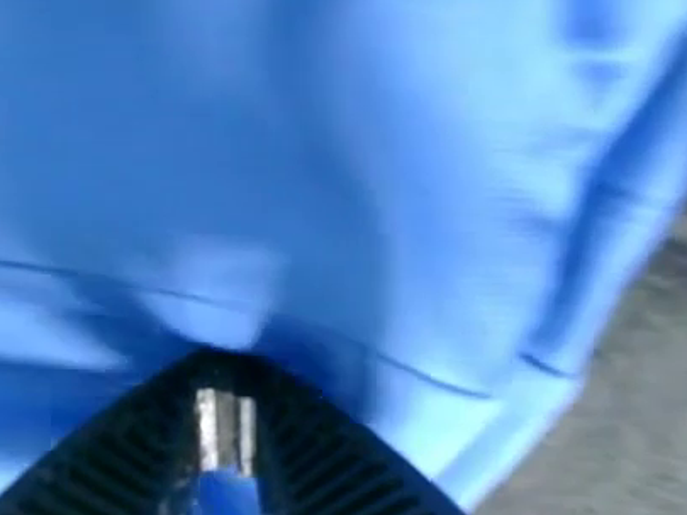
For this image, is the surface at (x=382, y=409) less than 3 inches away from the camera? (yes/no)
no
How far away does the surface at (x=116, y=295) sit from the point where this was shot?
4.8 inches
Is the surface at (x=686, y=180) more remote from the camera than the surface at (x=599, y=500)? (yes/no)
no
